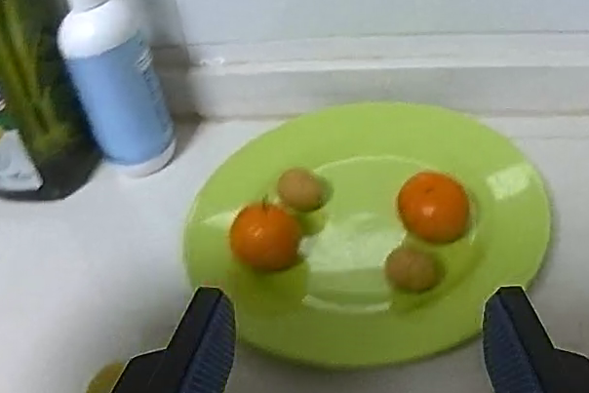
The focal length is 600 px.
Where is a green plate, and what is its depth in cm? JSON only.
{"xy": [331, 310], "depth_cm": 31.7}
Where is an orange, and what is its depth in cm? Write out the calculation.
Pixel: (434, 205)
Opposite edges: (397, 207), (468, 207)
Span in pixels = 468 − 397 = 71 px
True span ≈ 4.0 cm
Depth = focal length × true span ÷ span in pixels = 600 × 4.0 ÷ 71 = 33.8 cm
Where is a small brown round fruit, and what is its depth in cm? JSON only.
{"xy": [412, 270], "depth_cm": 31.2}
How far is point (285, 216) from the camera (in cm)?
33.9
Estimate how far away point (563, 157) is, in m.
0.406
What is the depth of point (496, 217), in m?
0.350
